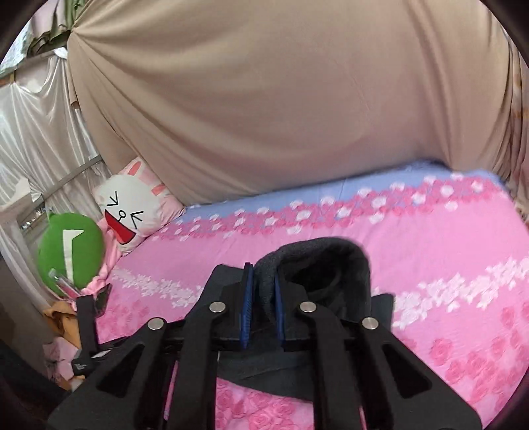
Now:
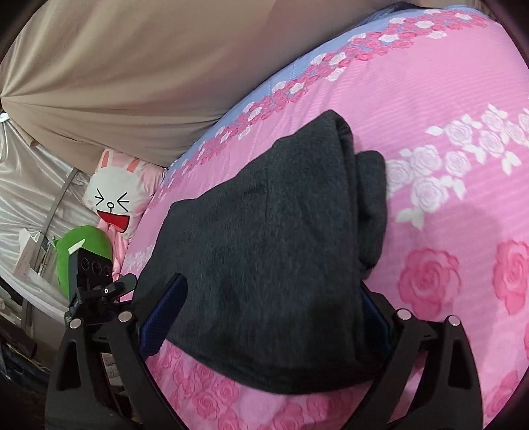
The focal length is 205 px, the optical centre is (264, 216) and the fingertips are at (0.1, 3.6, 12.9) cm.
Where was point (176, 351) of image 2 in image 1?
[223, 382]
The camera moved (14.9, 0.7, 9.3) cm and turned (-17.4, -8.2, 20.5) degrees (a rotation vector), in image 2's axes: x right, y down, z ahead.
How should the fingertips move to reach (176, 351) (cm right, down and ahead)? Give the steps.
Match in image 1: (223, 382)
Lens distortion: too large to triangulate
Depth by eye ≈ 17.3 cm
Right of the camera ≈ -9.7 cm
Down from the camera ≈ 14.8 cm
From the fingertips = (right, down, depth) - fingertips = (-9.7, 14.8, 17.3) - (0.1, 3.6, 12.9) = (-9.8, 11.2, 4.4) cm
Between the fingers? no
